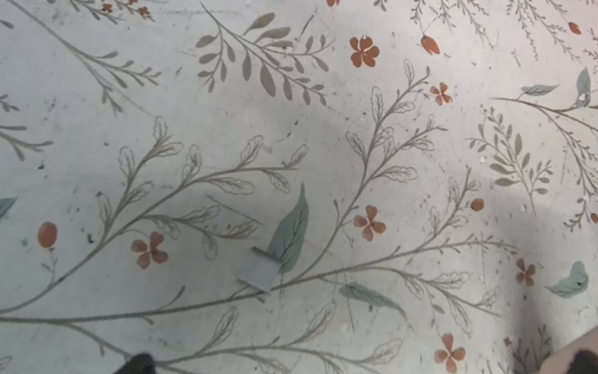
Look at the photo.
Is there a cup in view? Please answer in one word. No
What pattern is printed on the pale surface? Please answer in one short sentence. The surface bears a botanical pattern of leafy branches and small reddish-orange flowers.
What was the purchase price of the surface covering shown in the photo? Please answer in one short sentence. The price of the covering cannot be determined from the photo.
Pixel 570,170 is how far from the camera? 21.2 centimetres
